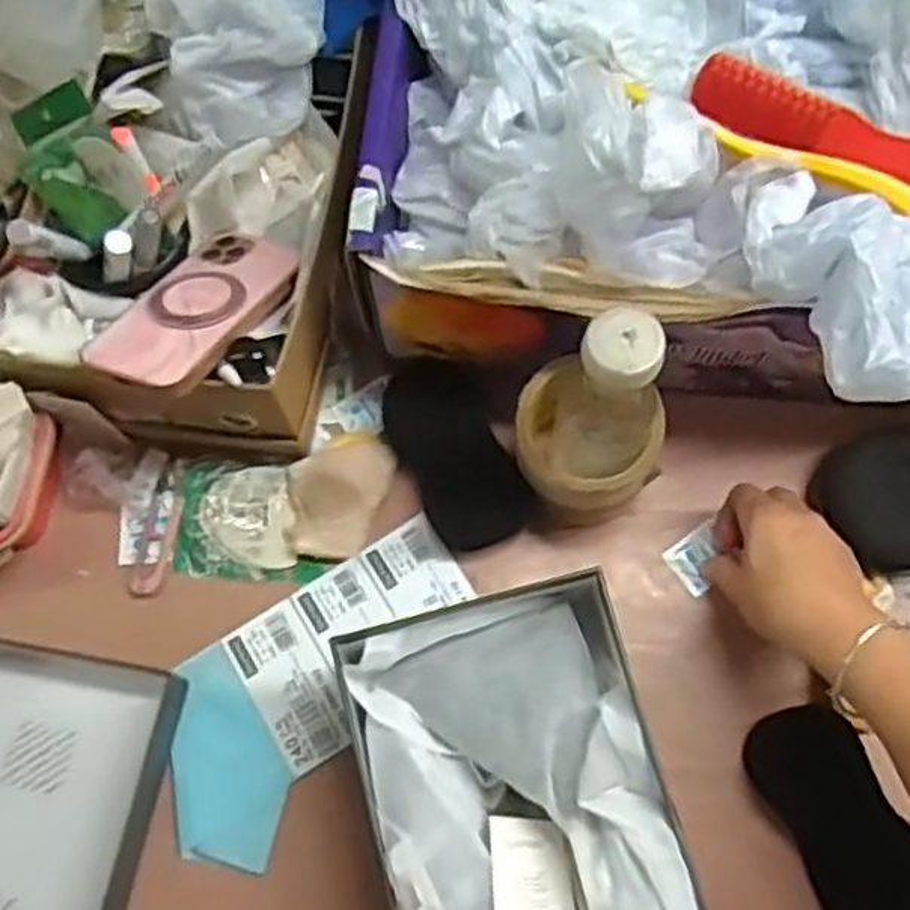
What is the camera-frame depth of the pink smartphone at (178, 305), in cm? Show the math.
Opposite edges: (124, 381), (275, 242)
Actual size parallel to the image plane ≈ 12.5 cm
Apparent size = √((275 − 124)² + (381 − 242)²) = 205 px
Focal length ≈ 940 px
Distance from the camera = focal length × actual size ÷ apparent size = 940 × 12.5 ÷ 205 = 57.3 cm
